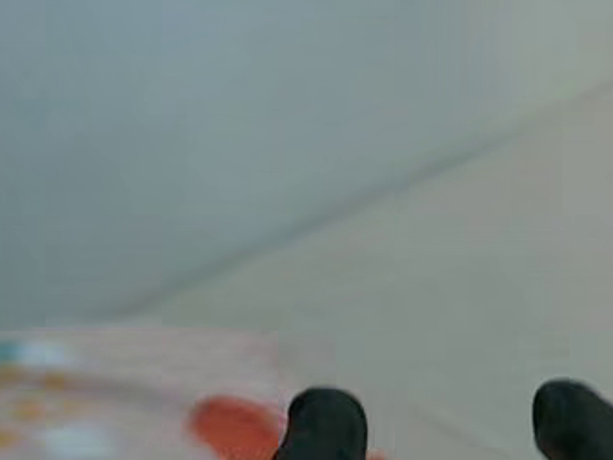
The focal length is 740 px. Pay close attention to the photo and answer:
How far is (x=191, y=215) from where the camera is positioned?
0.916 metres

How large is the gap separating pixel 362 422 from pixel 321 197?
0.884m

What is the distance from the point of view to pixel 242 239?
945mm

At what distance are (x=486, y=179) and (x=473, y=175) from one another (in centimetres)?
2.9

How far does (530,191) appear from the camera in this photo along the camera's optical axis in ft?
2.851

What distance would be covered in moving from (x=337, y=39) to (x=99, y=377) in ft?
2.051

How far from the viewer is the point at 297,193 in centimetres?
96.6

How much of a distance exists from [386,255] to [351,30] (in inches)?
12.13

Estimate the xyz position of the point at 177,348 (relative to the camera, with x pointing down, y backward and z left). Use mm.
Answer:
(82, -520, 87)

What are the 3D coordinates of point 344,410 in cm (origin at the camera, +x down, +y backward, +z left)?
(2.4, -9.7, -0.5)

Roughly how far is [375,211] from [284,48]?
22.6 centimetres

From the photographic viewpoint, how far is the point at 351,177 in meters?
0.995

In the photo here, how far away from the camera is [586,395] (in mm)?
98

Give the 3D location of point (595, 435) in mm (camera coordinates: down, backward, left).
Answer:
(25, -84, -35)

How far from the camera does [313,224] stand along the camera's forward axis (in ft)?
3.184

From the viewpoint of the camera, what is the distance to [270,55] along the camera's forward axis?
924 millimetres

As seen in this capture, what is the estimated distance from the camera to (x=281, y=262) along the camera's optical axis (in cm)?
89.3
